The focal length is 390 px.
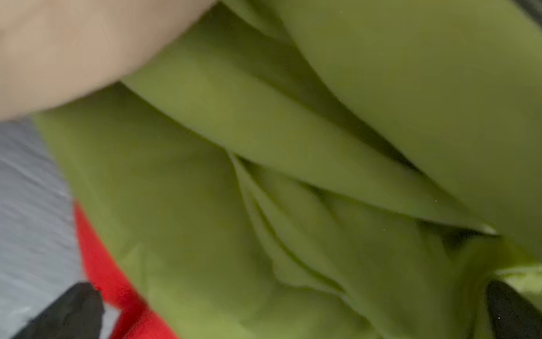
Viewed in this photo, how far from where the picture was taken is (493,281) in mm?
97

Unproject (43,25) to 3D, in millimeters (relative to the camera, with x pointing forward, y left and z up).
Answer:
(69, 41, 25)

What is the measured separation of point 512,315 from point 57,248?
138 millimetres

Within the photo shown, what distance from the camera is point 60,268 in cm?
14.9

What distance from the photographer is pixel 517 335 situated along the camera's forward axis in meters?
0.088

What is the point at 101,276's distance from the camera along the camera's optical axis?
12.8 centimetres

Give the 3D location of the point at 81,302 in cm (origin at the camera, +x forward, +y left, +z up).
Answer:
(10.1, 4.4, -2.8)

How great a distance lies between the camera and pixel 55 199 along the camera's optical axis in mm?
143

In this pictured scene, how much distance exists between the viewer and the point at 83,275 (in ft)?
0.497

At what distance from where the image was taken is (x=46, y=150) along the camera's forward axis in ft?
0.457

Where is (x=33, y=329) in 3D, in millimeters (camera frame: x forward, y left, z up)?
(87, 47, -28)

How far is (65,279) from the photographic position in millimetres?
150

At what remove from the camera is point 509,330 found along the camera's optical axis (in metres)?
0.090
